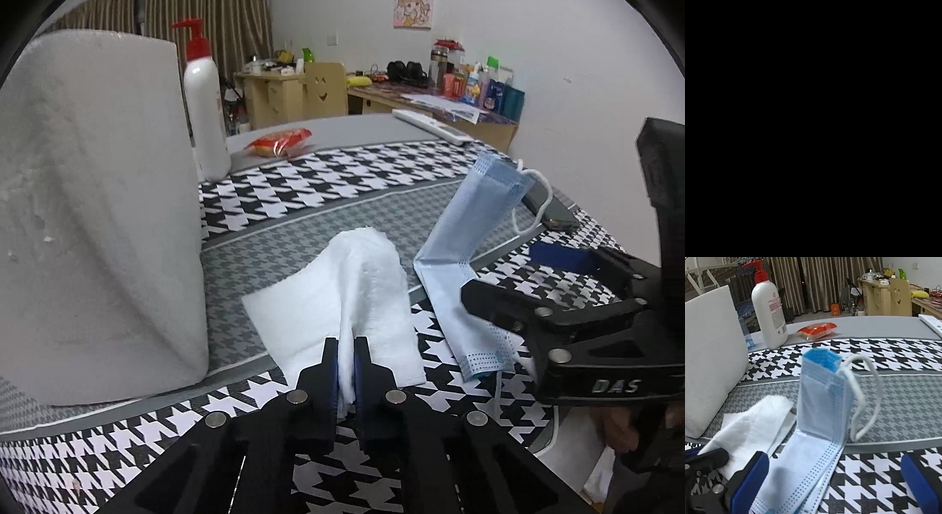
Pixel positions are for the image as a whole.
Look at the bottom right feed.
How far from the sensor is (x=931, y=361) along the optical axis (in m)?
0.219

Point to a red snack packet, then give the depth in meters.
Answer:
(818, 330), 0.326 meters

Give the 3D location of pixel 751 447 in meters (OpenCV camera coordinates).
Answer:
(-0.063, 0.059, 0.152)

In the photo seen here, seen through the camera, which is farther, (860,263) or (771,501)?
(860,263)

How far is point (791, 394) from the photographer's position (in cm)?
21.6

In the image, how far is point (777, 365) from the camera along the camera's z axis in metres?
0.287

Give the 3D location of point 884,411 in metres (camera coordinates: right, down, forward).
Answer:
(0.074, 0.026, 0.163)

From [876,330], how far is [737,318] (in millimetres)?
280

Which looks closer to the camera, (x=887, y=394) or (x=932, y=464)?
(x=932, y=464)

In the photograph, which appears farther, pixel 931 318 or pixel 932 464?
pixel 931 318

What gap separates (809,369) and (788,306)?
391.7cm

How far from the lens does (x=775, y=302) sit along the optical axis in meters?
0.309

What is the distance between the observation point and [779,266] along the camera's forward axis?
116.44 inches

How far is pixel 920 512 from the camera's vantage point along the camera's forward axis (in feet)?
0.254

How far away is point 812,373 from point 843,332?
277 millimetres

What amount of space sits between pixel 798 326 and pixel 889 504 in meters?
0.450

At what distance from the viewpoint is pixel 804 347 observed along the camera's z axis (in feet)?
1.055

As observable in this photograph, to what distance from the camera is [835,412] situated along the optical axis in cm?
11.8

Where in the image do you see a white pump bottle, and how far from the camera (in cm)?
(768, 312), 30.4 cm
